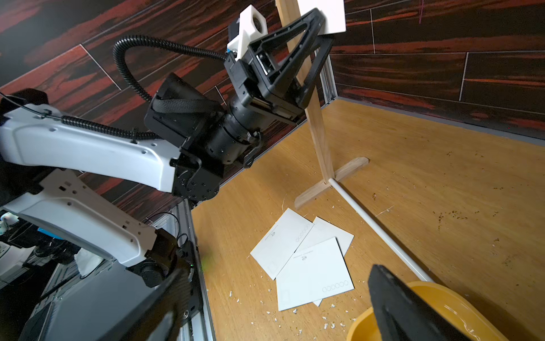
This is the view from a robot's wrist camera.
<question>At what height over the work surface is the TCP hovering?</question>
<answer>approximately 29.6cm</answer>
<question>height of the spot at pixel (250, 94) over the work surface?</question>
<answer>approximately 33.1cm</answer>
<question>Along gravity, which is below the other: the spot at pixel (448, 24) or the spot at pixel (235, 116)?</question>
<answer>the spot at pixel (448, 24)</answer>
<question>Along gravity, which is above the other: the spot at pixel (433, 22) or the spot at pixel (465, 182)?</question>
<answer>the spot at pixel (433, 22)</answer>
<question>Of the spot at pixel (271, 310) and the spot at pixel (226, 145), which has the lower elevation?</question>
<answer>the spot at pixel (271, 310)</answer>
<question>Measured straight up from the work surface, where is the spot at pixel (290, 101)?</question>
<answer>approximately 30.5cm</answer>
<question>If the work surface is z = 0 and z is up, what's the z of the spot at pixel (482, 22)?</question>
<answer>approximately 20.4cm</answer>
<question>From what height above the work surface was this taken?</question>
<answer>approximately 38.9cm</answer>
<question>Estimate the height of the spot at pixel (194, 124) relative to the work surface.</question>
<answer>approximately 32.4cm</answer>
